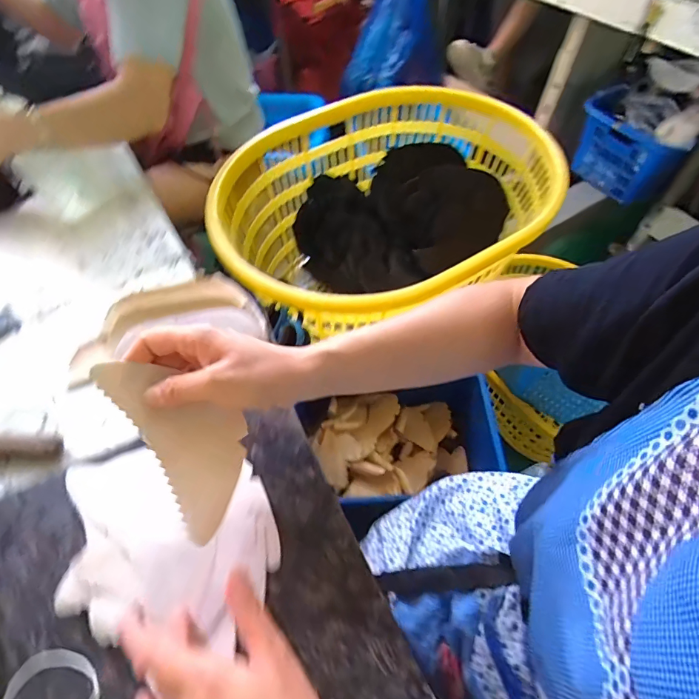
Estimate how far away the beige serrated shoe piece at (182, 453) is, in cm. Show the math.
Edges: (98, 363), (208, 542)
True span: about 15.8 cm
Apparent span = sqrt((208 - 98)^2 + (542 - 363)^2) = 210 px
Focal length: about 410 px
Distance from the camera = focal length * true span / apparent span = 410 * 15.8 / 210 = 30.8 cm
